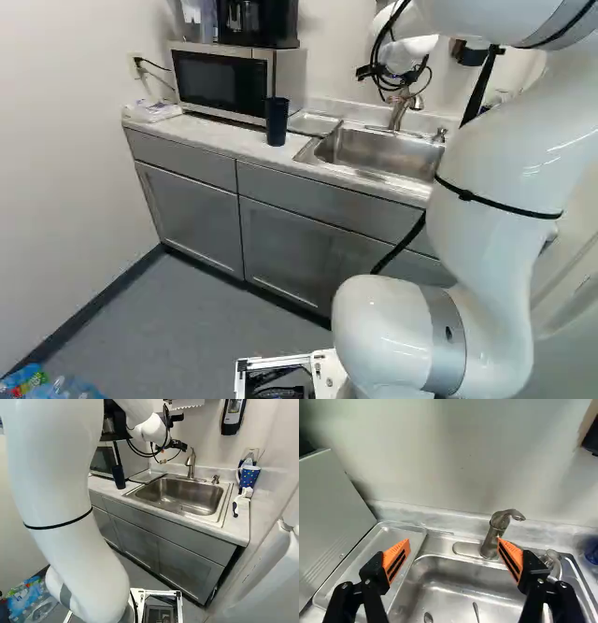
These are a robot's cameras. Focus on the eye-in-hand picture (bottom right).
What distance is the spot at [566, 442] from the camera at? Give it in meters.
It's 0.236 meters away.
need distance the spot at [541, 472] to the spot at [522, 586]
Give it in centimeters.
It's about 30.3 centimeters.
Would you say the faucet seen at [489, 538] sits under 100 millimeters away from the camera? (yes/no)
no
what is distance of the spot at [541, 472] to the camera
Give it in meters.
The camera is 0.290 meters from the spot at [541, 472].
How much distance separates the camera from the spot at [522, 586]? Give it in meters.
0.117 meters, roughly.
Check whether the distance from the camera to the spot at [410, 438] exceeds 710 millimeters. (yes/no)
no
